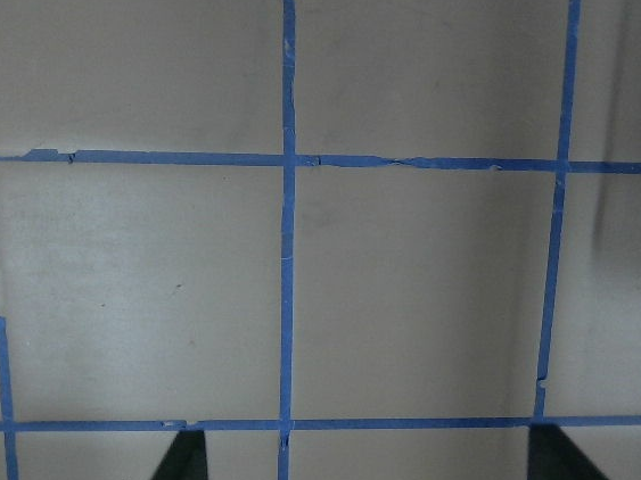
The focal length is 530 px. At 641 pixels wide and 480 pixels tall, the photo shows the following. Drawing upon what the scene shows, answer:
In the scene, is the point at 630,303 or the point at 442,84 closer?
the point at 442,84

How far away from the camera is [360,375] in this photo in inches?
18.86

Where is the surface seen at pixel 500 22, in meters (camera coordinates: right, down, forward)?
(0.150, -0.182, 0.438)

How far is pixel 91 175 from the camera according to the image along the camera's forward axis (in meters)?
0.440

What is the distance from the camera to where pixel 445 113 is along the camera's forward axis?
0.447 meters

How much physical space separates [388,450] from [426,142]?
0.939ft

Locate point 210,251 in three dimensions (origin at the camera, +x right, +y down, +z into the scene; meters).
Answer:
(-0.095, 0.010, 0.455)

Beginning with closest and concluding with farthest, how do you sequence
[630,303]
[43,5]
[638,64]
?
1. [43,5]
2. [638,64]
3. [630,303]

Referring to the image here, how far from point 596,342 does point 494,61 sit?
27.3 cm

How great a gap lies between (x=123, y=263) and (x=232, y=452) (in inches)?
7.83

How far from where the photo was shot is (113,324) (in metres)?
0.460

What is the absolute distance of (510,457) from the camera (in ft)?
1.638

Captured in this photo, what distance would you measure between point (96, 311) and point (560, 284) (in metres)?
0.413

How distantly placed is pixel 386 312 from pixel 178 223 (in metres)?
0.198

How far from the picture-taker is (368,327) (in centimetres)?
47.3

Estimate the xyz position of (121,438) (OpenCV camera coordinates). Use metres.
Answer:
(-0.180, 0.180, 0.476)

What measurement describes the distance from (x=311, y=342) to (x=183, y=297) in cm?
11.9

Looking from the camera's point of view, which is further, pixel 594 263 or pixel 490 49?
pixel 594 263

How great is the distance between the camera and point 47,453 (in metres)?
0.476

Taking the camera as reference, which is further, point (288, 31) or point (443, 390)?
point (443, 390)

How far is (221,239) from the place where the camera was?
454 millimetres

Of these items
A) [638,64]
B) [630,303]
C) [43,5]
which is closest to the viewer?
[43,5]

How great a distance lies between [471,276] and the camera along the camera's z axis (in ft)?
1.542
